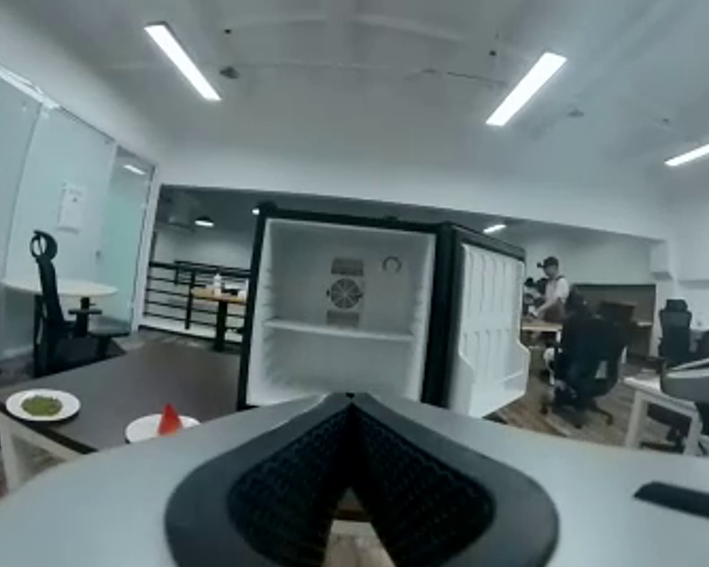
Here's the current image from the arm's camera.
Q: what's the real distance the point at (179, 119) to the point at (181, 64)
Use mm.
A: Around 1999 mm.
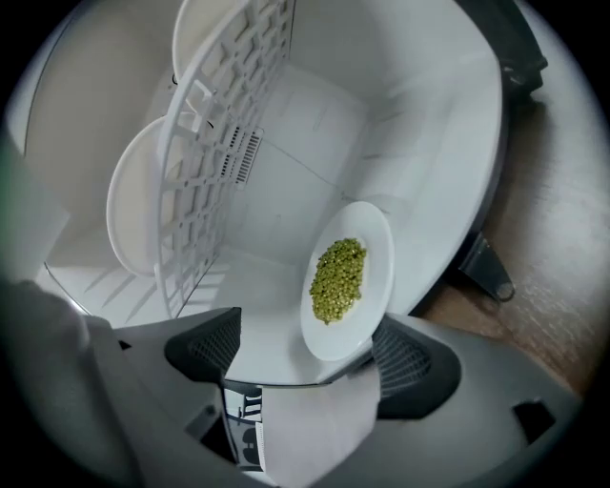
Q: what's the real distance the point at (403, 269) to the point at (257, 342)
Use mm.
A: Around 168 mm.
